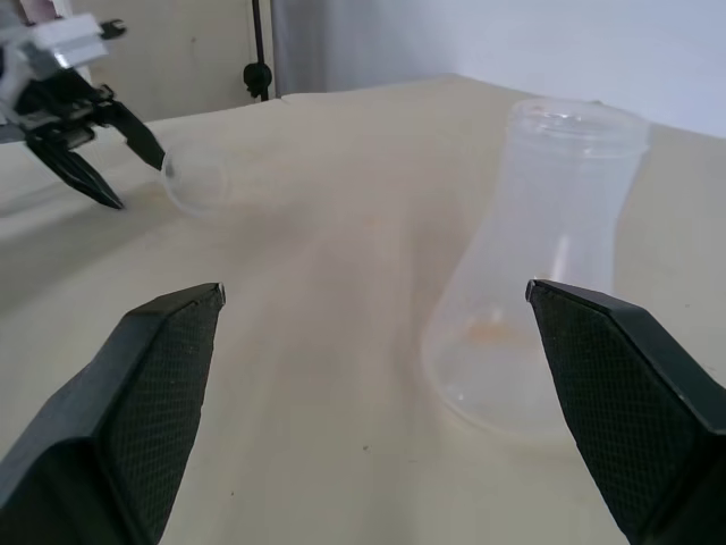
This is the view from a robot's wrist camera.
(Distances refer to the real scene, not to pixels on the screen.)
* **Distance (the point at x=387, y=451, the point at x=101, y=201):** 11.9 inches
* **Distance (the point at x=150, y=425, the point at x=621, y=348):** 2.8 inches
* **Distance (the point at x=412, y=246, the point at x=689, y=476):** 10.0 inches
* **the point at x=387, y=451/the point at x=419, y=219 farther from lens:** the point at x=419, y=219
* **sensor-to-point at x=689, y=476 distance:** 2.3 inches
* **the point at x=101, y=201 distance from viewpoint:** 13.7 inches
